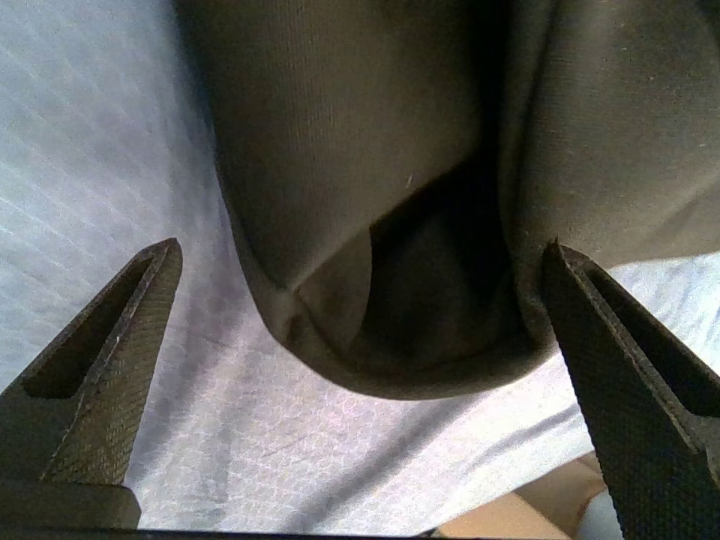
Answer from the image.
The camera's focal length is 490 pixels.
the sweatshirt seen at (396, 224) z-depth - 0.155 m
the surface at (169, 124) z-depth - 0.123 m
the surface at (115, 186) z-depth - 0.121 m
